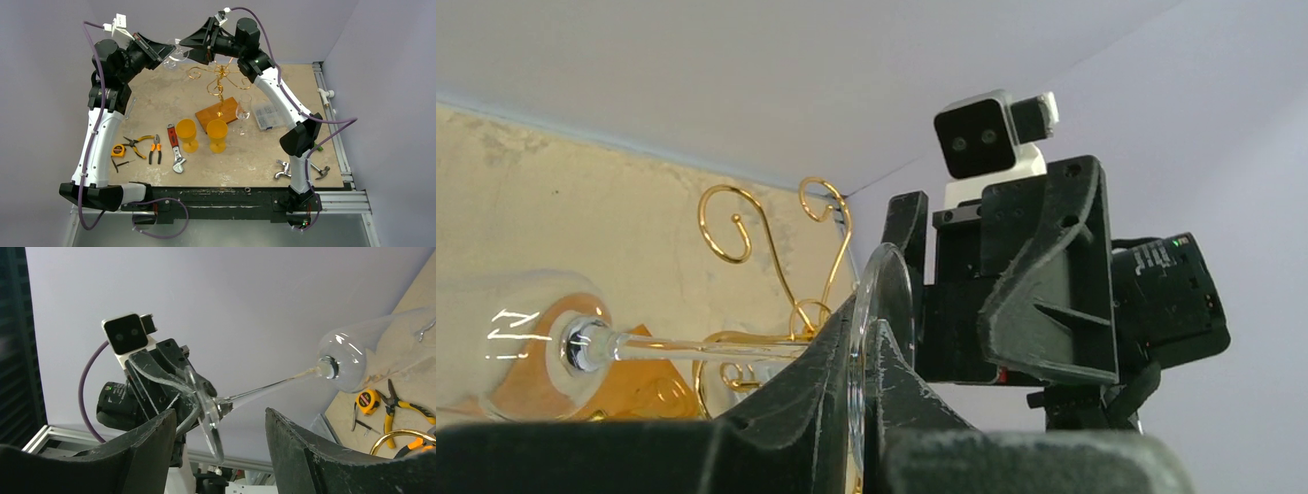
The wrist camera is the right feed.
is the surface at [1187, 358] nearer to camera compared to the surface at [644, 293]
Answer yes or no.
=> yes
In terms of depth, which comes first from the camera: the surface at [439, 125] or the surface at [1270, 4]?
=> surface at [439, 125]
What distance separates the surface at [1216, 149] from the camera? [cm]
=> 70.9
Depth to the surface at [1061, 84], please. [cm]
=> 84.8
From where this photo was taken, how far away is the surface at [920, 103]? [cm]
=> 81.0
